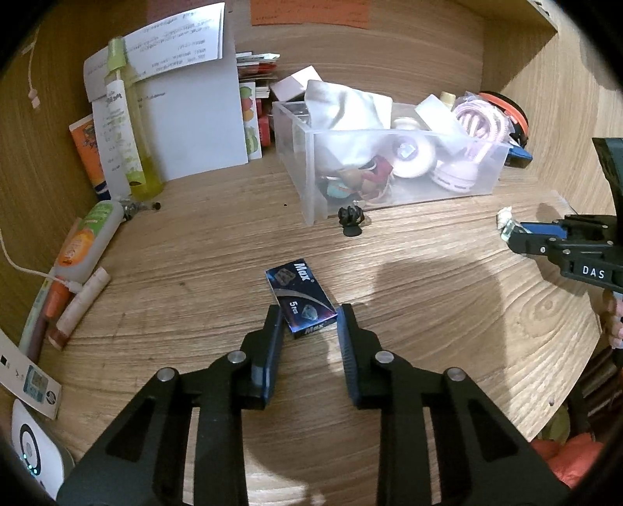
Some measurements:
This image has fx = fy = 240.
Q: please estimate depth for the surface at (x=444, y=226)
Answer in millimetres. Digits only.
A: 191
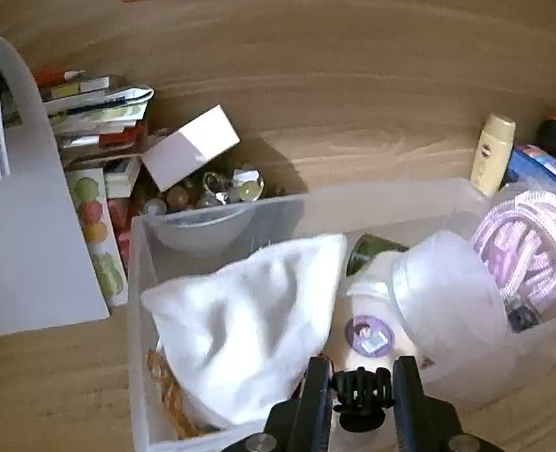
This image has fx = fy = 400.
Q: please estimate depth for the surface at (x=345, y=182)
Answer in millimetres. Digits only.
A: 417
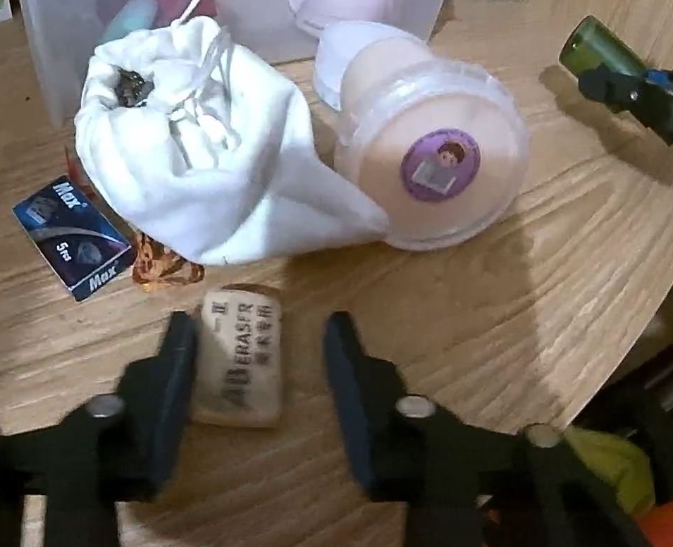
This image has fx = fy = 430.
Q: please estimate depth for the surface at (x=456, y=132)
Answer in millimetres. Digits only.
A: 128
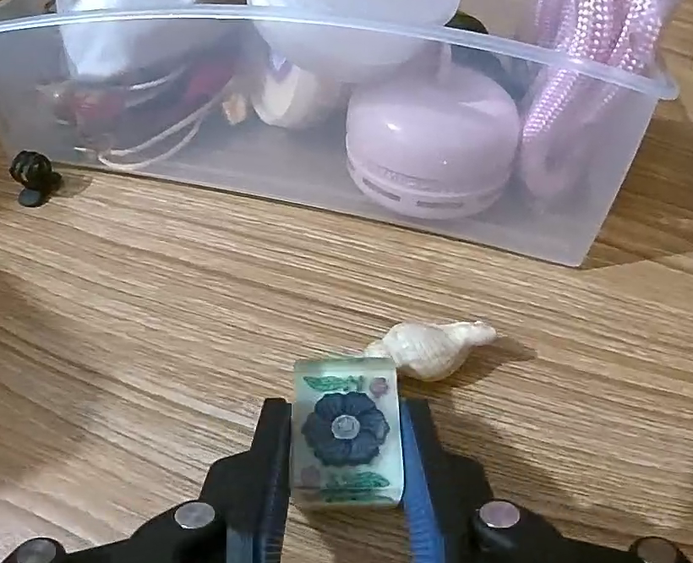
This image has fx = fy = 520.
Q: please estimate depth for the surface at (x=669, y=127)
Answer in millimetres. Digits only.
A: 237
